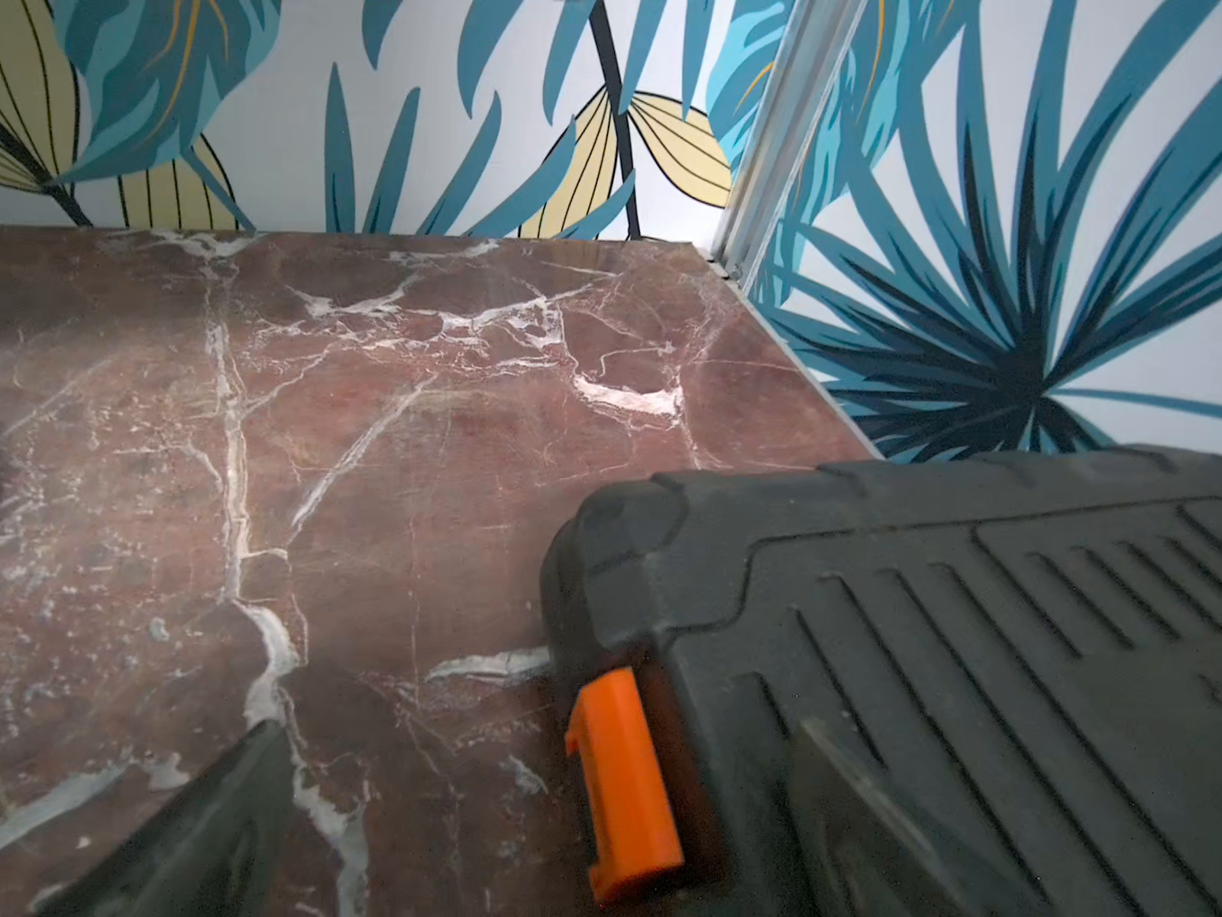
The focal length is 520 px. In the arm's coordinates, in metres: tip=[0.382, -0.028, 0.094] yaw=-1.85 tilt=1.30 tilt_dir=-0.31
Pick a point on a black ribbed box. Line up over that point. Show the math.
Black ribbed box: at (968, 636)
Going straight down, the gripper lands at: (511, 860)
Offset right in the image ≈ 0.106 m
Offset up in the image ≈ 0.029 m
Image right, in the arm's axes = (cos(yaw), sin(yaw)) = (cos(-1.85), sin(-1.85)) = (-0.276, -0.961)
Image up, in the arm's axes = (-sin(yaw), cos(yaw)) = (0.961, -0.276)
Move = offset right × image right + offset up × image up = 0.106 × (-0.276, -0.961) + 0.029 × (0.961, -0.276) = (-0.001, -0.110) m
Target = tip + move = (0.382, -0.028) + (-0.001, -0.110) = (0.381, -0.138) m
Length of the move = √((-0.001)² + (-0.110)²) = 0.110 m
Already lined up (within 0.02 m)? 0.110 ≥ 0.02, so no
